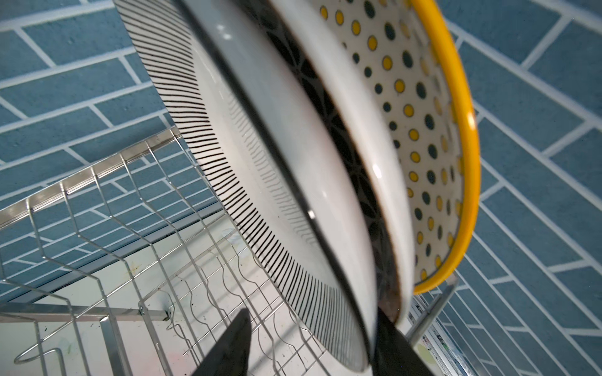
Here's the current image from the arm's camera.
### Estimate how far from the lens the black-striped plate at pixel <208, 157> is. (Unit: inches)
7.5 in

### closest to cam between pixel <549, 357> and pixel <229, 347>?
pixel <229, 347>

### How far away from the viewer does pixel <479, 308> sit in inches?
13.4 in

